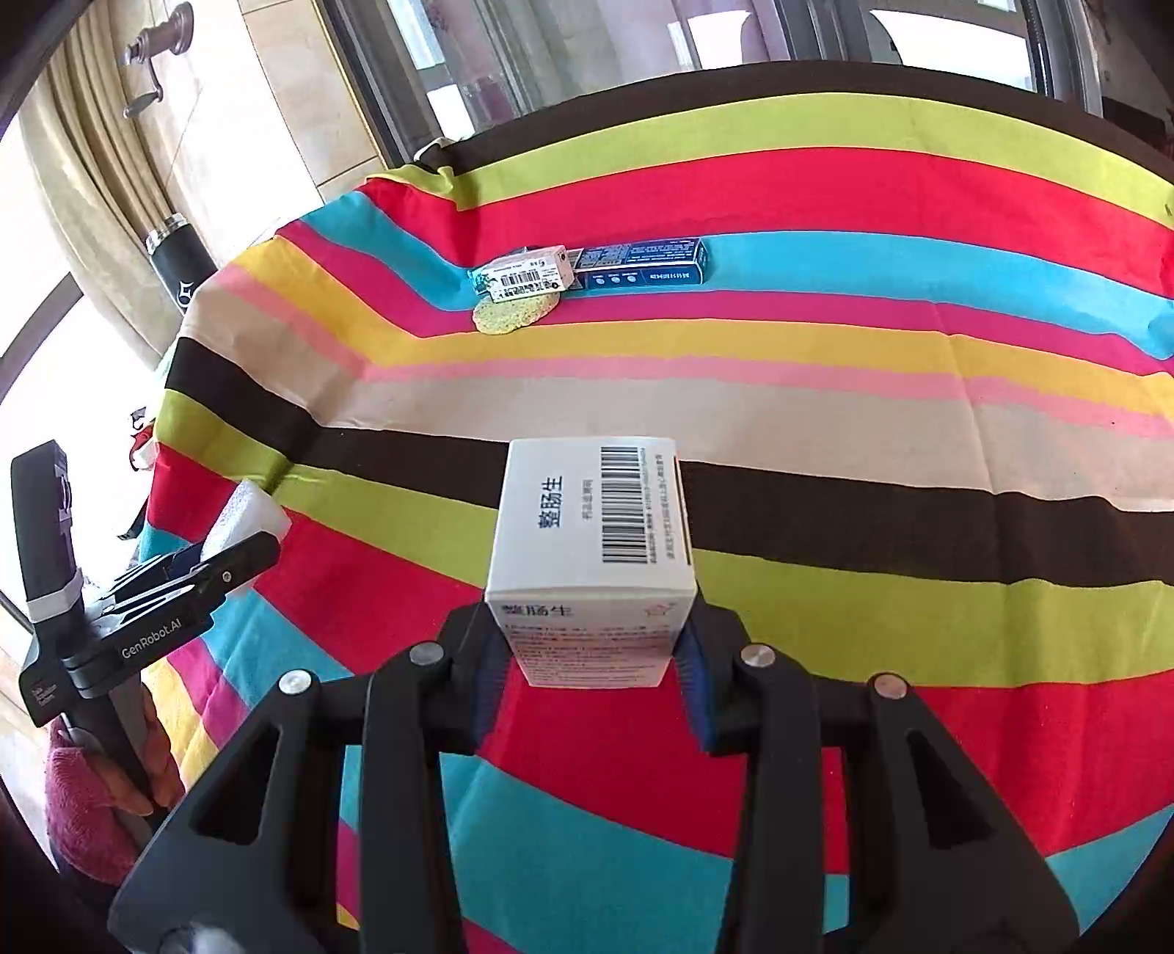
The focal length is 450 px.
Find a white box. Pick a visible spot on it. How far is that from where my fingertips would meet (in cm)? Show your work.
Where the fingertips would meet: pixel (597, 583), depth ≈ 12.9 cm
White box: pixel (591, 544), depth ≈ 9.3 cm
Ahead = object depth − fingertip depth = 9.3 − 12.9 = -3.6 cm
Right of the fingertips ≈ -0.2 cm
Down from the fingertips ≈ -1.9 cm
Total distance = √(ahead² + right² + down²) = √((-3.6)² + (-0.2)² + (-1.9)²) = 4.1 cm
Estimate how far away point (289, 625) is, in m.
0.21
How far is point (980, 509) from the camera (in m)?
0.14
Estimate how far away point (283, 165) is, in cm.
37.0
